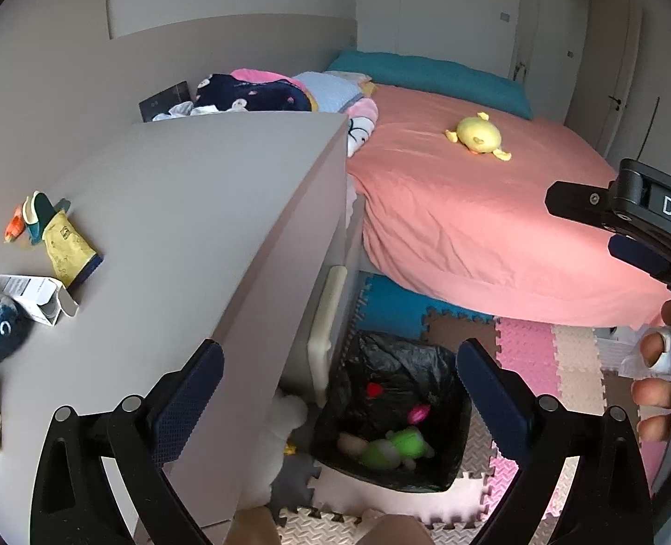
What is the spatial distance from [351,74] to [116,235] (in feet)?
5.30

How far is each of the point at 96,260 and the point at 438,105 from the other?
1633mm

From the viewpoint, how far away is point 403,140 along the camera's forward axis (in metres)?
0.93

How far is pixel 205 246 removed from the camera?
194 mm

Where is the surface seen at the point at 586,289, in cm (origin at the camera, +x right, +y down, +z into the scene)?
(89.4, 6.3, 73.4)

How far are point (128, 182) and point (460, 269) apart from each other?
34.22 inches

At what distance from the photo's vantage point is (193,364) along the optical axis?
8.7 cm

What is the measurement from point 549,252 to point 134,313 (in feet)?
3.22

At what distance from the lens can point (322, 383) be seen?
24.92 inches

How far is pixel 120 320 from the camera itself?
5.92 inches

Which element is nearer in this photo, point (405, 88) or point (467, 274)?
point (467, 274)

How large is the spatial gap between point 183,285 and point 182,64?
724mm

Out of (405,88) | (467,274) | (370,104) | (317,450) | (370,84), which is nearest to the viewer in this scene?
(317,450)

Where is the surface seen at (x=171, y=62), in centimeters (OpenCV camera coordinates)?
(-41.8, -52.6, 48.9)

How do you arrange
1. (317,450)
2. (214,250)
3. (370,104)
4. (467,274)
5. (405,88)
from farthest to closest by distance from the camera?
1. (405,88)
2. (370,104)
3. (467,274)
4. (317,450)
5. (214,250)

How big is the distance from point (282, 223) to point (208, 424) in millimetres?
158

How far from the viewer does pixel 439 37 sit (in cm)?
186.8

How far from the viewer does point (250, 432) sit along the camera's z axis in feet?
0.73

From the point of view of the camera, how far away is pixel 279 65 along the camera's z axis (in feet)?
3.30

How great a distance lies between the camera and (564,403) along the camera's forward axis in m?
0.72

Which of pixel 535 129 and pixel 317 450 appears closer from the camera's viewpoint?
pixel 317 450

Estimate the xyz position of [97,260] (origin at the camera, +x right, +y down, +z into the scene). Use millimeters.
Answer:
(-203, -10, 182)

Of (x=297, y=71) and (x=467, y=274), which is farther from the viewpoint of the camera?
(x=297, y=71)
